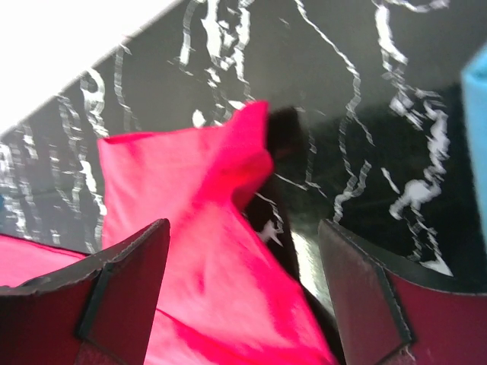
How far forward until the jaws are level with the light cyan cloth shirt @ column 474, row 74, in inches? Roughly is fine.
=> 1
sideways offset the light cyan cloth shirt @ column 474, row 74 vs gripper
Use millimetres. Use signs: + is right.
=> +90
